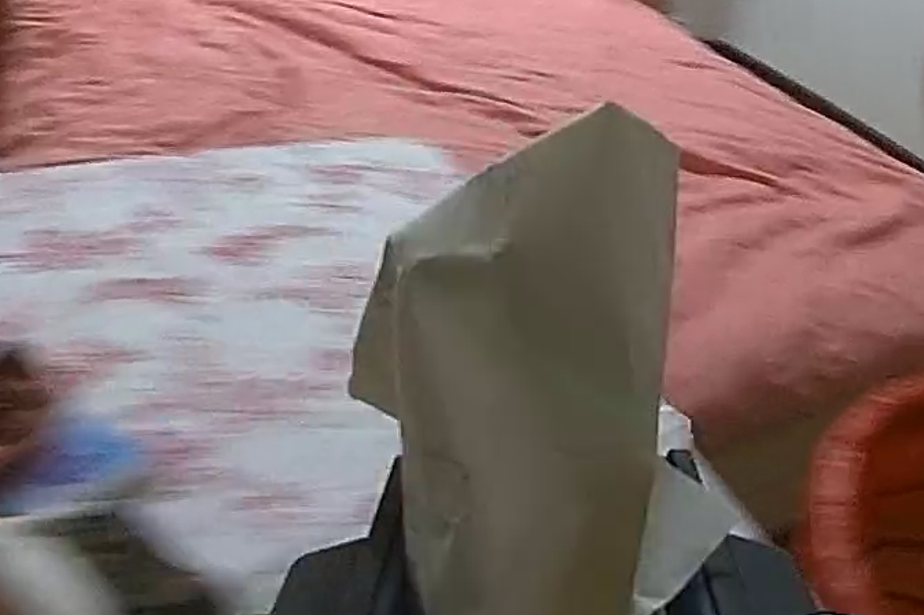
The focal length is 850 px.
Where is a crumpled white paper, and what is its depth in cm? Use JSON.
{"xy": [536, 523], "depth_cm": 8.9}
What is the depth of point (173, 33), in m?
1.347
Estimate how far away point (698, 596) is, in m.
0.086
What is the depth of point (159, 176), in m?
0.467
